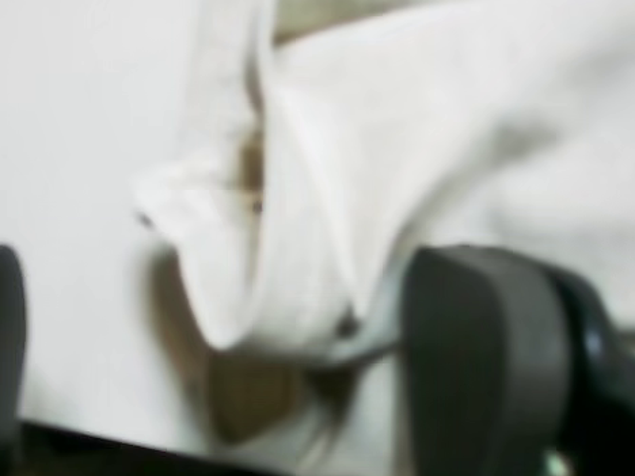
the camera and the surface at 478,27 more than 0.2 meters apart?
Nope

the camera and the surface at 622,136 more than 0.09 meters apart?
Yep

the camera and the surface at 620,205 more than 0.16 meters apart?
Nope

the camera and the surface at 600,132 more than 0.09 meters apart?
Yep

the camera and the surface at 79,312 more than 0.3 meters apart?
Nope

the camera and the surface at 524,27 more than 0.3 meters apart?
Nope

